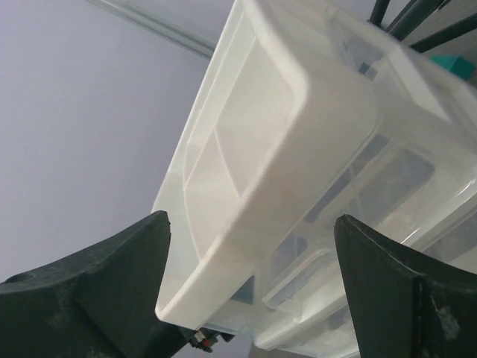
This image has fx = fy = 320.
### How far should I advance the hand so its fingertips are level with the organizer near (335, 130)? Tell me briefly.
Roughly 13 mm ahead of the tips.

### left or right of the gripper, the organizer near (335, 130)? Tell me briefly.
It's right for the organizer near (335, 130).

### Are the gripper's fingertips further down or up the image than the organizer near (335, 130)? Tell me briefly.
The gripper's fingertips are further down in the image.

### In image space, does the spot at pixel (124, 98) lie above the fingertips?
Yes.

